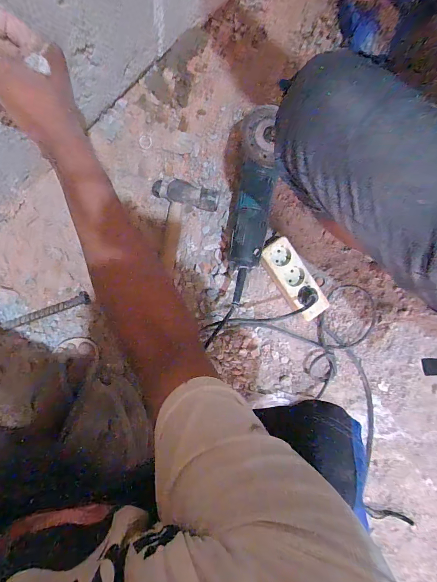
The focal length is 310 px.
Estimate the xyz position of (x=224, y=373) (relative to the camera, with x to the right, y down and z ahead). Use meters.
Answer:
(0.012, 0.165, 0.631)

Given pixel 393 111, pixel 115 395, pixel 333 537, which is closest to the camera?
pixel 333 537

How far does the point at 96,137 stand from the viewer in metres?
0.565

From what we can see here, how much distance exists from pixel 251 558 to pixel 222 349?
17.67 inches

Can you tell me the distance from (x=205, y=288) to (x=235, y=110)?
13.39 inches

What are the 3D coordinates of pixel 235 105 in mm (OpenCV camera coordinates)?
(31, -351, 592)

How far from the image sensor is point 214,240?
23.91 inches

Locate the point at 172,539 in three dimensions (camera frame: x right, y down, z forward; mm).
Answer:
(-29, 156, 197)

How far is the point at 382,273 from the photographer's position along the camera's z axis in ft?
2.007

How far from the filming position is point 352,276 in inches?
24.06

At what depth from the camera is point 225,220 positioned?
59.6 cm

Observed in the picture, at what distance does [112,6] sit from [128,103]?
6.60 inches

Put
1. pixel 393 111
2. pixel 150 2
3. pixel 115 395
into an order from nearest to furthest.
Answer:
1. pixel 150 2
2. pixel 393 111
3. pixel 115 395

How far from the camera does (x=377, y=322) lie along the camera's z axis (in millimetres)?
606

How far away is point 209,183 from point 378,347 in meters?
0.452

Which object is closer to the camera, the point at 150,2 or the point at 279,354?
the point at 150,2

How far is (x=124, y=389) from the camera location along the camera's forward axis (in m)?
0.598

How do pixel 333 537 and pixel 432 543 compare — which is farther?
pixel 432 543

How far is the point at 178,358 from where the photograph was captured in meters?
0.617

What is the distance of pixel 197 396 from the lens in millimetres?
266

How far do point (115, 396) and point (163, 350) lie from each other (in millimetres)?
122

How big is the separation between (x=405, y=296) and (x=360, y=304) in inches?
3.54

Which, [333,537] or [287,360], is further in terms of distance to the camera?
[287,360]
